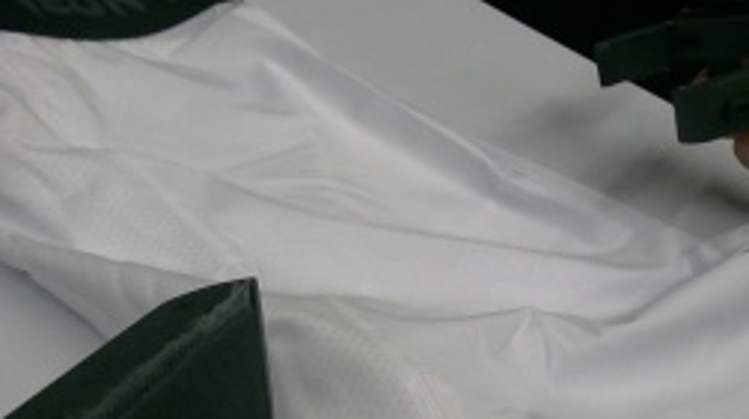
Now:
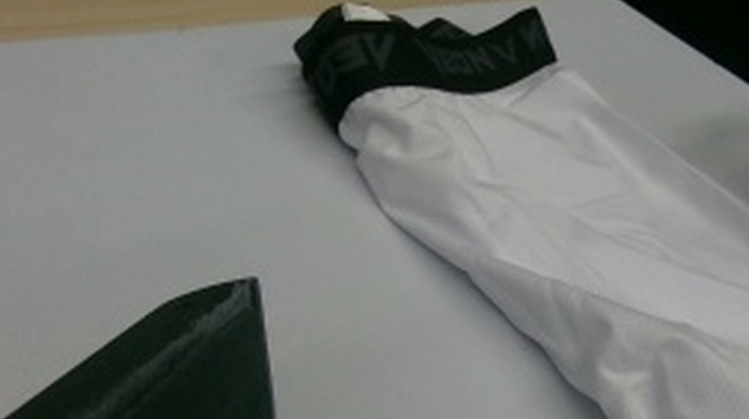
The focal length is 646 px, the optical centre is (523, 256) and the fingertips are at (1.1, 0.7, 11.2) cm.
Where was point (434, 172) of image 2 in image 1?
out of view
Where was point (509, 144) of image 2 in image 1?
[147, 99]
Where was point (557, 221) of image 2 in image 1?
[185, 187]
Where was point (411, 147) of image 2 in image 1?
out of view
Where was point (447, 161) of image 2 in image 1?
out of view
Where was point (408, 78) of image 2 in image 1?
out of view
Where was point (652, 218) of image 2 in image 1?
[345, 170]
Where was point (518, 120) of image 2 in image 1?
[171, 70]
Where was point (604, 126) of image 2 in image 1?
[297, 69]
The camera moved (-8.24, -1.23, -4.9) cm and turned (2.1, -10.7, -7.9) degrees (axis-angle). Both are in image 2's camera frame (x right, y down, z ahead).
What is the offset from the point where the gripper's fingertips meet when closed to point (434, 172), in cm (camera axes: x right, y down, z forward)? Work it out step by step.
In image 1: out of view, so can't triangulate
Depth ≈ 26.6 cm
Right of the camera = (x − centre x) × depth / focal length = (434 − 523) × 26.6 / 646 = -3.7 cm
Down from the camera = (y − centre y) × depth / focal length = (172 − 256) × 26.6 / 646 = -3.5 cm
Offset = (right, down, depth) − fingertips = (-3.7, -3.5, 26.6) − (1.1, 0.7, 11.2) = (-4.8, -4.2, 15.4) cm
Between the fingers? no
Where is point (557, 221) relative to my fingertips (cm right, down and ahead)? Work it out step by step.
In image 1: (185, 187)
Lens distortion: small
Corrected for the turn = (185, 187) rotated by (-2.1, 10.7, 7.9) degrees = (337, 181)
Shift in x = 337 − 557 = -220 px
Pixels from centre = 337 − 523 = -186 px
Depth = (focal length × move right − pixels from centre × move ahead) / shift = (646 × (-8.24) − (-186) × (-4.9)) / (-220) = (-5323.04 − 911.4) / (-220) = -6234.44 / (-220) = 28.3 cm
Right of the camera = (x − centre x) × depth / focal length = (557 − 523) × 28.3 / 646 = 1.5 cm
Down from the camera = (y − centre y) × depth / focal length = (221 − 256) × 28.3 / 646 = -1.5 cm
Offset = (right, down, depth) − fingertips = (1.5, -1.5, 28.3) − (1.1, 0.7, 11.2) = (0.4, -2.2, 17.1) cm
Between the fingers? no
